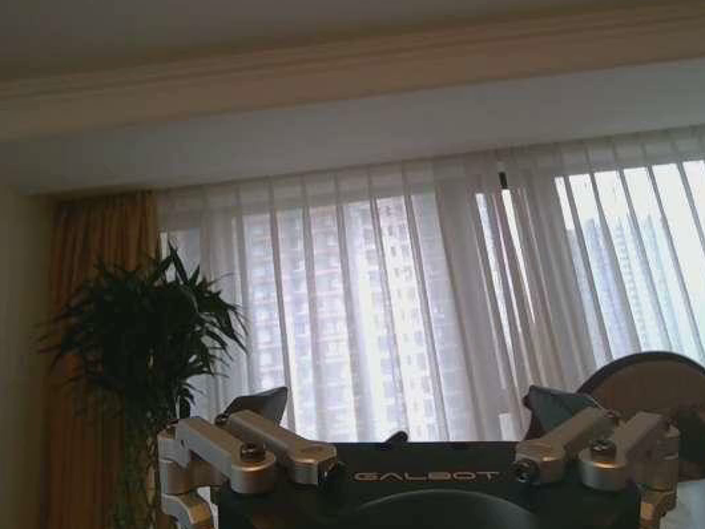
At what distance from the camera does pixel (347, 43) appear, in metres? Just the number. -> 2.156
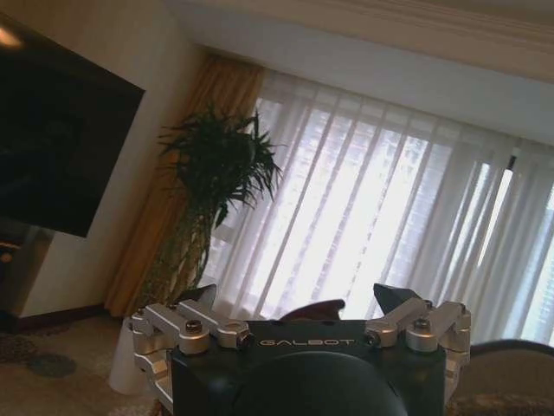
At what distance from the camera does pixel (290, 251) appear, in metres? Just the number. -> 2.600
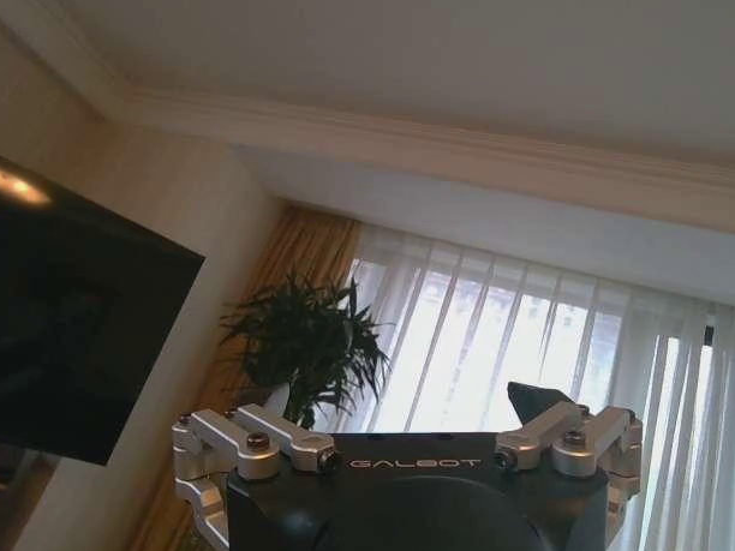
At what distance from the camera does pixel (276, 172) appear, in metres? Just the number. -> 2.521
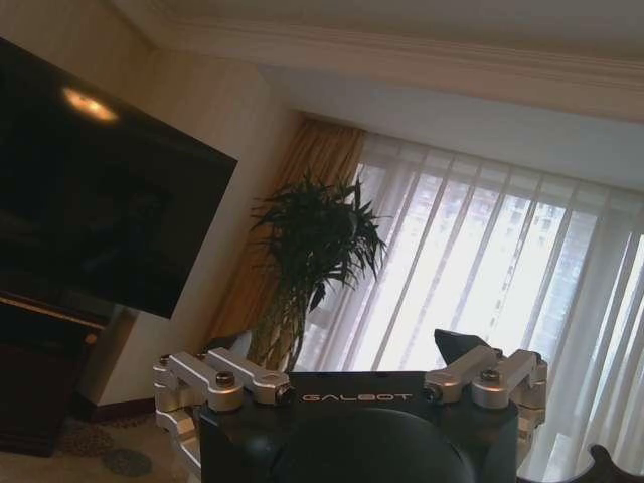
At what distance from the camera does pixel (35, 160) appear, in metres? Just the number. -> 1.664
